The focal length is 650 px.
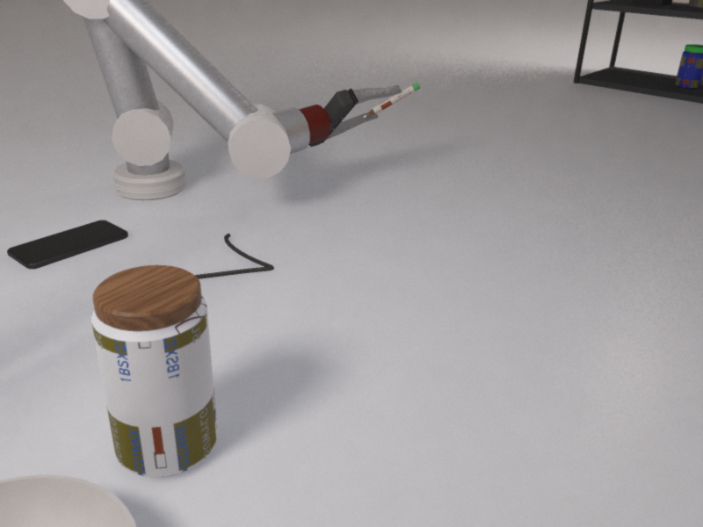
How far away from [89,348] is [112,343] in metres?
0.238

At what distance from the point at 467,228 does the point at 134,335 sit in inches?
24.20

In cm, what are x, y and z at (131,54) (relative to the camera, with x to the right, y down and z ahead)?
(-32.1, -30.6, 95.5)

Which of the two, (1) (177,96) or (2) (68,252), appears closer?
(2) (68,252)

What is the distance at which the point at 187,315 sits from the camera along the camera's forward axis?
0.466 m

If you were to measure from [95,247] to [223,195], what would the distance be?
0.814 feet

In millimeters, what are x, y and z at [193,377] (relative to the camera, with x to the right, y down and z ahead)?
(-117, 84, 485)

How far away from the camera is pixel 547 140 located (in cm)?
140.1

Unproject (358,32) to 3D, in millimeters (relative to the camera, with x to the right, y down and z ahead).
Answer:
(32, -984, 2793)

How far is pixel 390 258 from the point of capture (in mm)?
871

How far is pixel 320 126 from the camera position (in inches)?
38.76

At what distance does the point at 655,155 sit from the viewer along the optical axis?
4.331ft

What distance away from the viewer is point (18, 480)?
457mm

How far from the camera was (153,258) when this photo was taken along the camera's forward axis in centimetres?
85.1

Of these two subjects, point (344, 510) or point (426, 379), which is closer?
point (344, 510)

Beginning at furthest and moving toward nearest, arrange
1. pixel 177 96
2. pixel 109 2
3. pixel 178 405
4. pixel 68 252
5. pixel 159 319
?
pixel 177 96
pixel 109 2
pixel 68 252
pixel 178 405
pixel 159 319

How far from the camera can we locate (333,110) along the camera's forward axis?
981 millimetres

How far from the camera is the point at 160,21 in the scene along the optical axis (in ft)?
2.999

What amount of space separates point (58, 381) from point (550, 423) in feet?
1.498

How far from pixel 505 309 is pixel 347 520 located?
359mm

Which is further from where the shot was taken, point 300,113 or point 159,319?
point 300,113

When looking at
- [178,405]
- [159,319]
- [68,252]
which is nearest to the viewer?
[159,319]

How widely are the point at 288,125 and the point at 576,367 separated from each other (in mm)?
527
